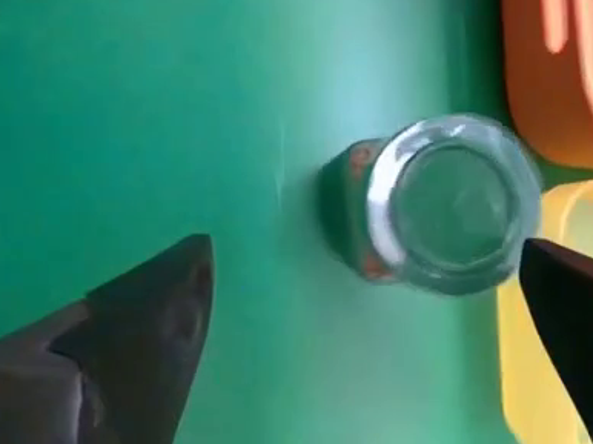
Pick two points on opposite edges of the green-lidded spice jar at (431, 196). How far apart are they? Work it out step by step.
Actual span: about 4.0 cm
Opposite edges: (431, 119), (431, 289)
Span in pixels = 289 - 119 = 170 px
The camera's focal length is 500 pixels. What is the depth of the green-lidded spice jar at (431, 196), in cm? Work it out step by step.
Depth = focal length * actual span / span in pixels = 500 * 4.0 / 170 = 11.8 cm
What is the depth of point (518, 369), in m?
0.206
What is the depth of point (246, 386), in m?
0.215
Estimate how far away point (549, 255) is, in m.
0.098
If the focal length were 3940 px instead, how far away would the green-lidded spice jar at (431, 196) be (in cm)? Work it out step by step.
Depth = focal length * actual span / span in pixels = 3940 * 4.0 / 170 = 92.7 cm
